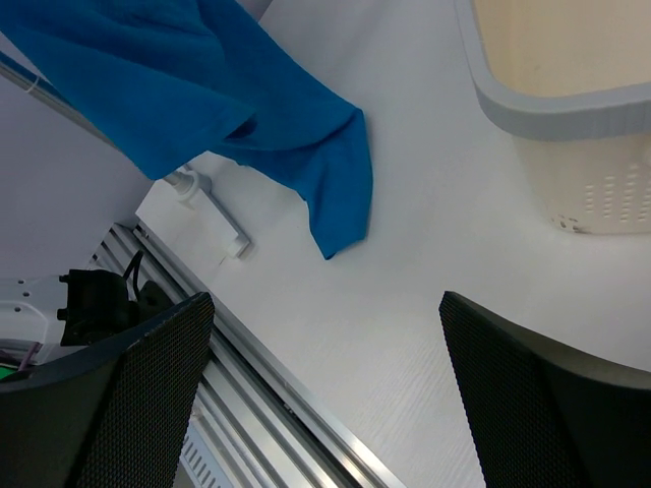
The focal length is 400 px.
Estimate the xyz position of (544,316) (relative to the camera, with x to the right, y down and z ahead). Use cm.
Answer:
(17.5, 5.6, 32.2)

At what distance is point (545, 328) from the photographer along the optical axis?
1.044 feet

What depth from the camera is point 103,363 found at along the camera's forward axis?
8.2cm

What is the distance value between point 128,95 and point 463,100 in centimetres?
33.1

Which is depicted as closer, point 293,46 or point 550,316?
point 550,316

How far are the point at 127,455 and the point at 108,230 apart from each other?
76.8 centimetres

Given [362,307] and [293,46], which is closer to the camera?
[362,307]

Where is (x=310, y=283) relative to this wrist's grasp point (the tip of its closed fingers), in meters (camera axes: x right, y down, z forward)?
(-0.020, 0.020, 0.309)

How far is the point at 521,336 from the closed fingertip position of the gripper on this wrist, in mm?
71

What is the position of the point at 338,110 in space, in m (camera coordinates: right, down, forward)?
(0.010, -0.165, 0.476)

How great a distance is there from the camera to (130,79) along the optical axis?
30.2 cm

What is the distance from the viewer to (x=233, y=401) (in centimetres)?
45.9

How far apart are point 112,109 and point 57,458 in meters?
0.30

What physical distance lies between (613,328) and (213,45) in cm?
40.3

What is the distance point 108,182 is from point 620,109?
2.505 feet

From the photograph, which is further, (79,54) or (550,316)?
(550,316)

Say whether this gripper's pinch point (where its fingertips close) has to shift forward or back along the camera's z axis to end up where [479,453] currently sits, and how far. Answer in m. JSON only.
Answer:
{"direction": "back", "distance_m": 0.037}

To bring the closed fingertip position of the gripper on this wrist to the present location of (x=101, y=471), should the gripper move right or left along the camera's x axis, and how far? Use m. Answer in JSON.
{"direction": "left", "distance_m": 0.043}

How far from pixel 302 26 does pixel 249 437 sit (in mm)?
611

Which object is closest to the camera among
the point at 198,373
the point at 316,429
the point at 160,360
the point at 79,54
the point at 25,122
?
the point at 160,360

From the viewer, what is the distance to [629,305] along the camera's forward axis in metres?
0.29

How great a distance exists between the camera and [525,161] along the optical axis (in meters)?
0.25

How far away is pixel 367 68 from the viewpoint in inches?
20.94

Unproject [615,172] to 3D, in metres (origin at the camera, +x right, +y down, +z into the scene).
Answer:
(0.158, -0.042, 0.217)

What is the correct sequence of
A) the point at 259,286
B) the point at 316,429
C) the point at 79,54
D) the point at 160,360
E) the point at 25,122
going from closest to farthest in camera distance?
1. the point at 160,360
2. the point at 79,54
3. the point at 316,429
4. the point at 259,286
5. the point at 25,122

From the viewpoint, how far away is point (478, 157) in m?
0.40

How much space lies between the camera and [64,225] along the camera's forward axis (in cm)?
69.4
